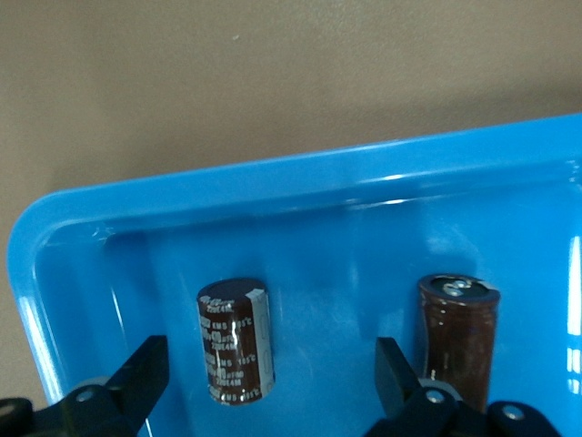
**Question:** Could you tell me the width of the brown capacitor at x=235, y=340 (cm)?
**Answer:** 2.8

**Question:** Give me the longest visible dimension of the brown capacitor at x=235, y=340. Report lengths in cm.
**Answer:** 5.3

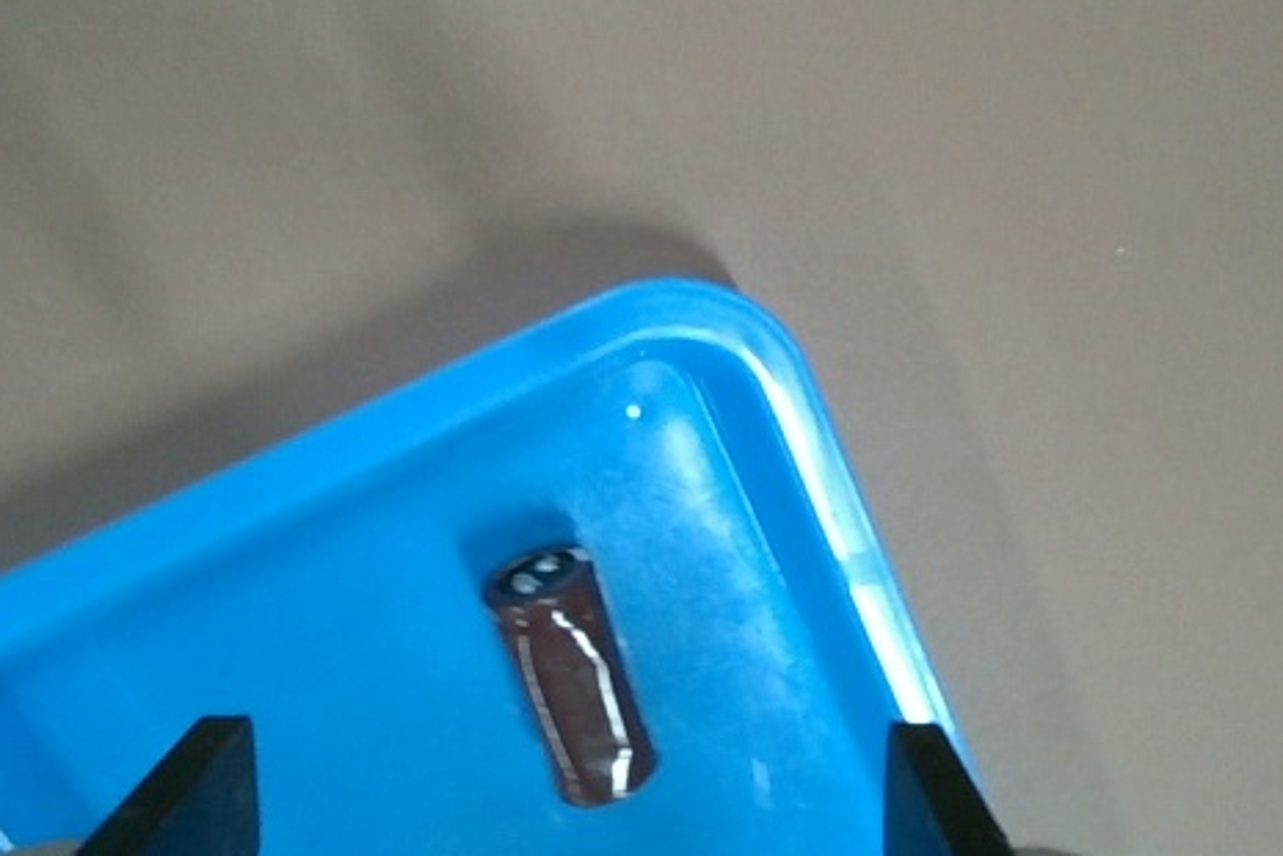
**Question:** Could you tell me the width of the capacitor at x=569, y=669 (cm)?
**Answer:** 2.4

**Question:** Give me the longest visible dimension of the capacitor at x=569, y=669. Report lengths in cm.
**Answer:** 6.5

